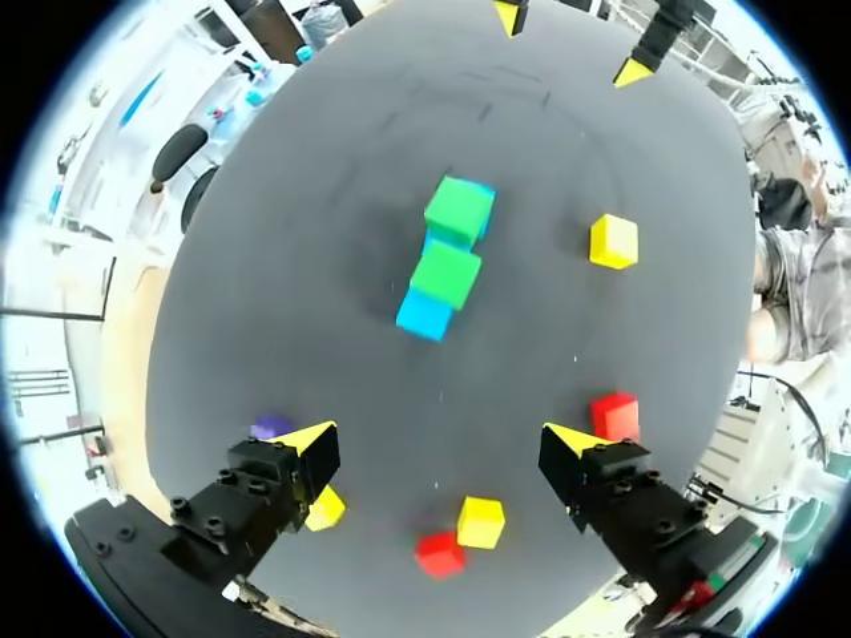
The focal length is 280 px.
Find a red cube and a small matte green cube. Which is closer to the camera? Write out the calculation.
Red cube: at (439, 552), depth ≈ 17.2 cm
Small matte green cube: at (444, 275), depth ≈ 15.1 cm
Comparison: 15.1 < 17.2
Closer: small matte green cube
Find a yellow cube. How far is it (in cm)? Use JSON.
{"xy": [483, 519], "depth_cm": 17.0}
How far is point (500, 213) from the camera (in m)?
0.207
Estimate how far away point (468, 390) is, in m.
0.204
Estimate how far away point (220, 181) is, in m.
0.240
